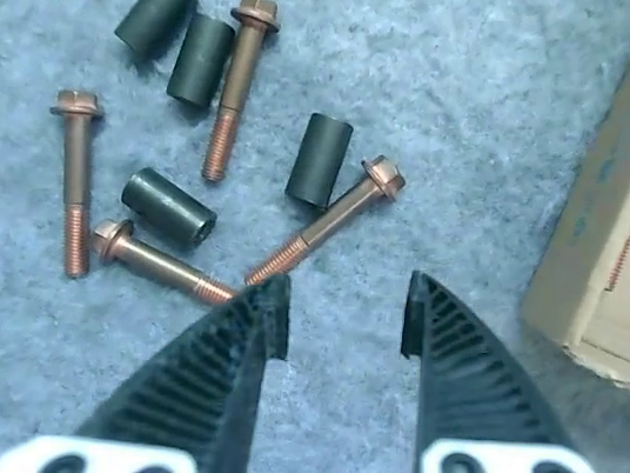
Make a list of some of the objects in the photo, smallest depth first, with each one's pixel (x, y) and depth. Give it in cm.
1. copper flange bolt: [382, 179]; 20.1 cm
2. dark green cylinder: [324, 144]; 20.3 cm
3. dark green cylinder: [165, 206]; 20.6 cm
4. copper flange bolt: [112, 240]; 20.7 cm
5. dark green cylinder: [207, 44]; 20.8 cm
6. copper flange bolt: [79, 108]; 21.0 cm

